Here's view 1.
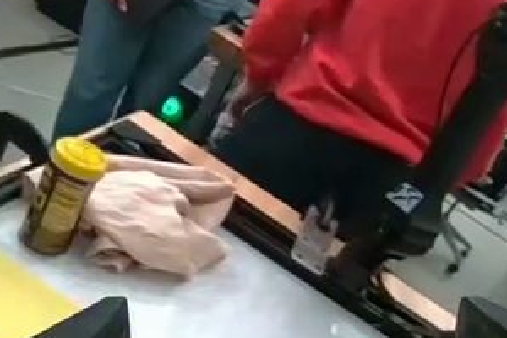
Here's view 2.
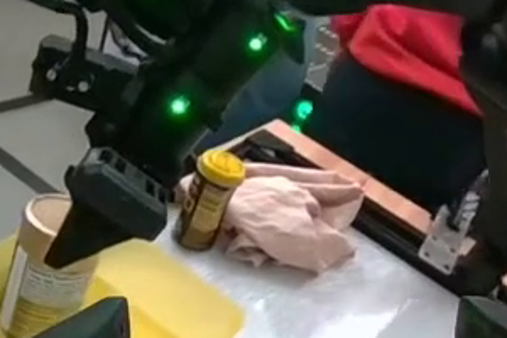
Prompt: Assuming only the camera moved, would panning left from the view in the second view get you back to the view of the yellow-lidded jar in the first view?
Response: No

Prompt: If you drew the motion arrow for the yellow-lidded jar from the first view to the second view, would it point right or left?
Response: Right

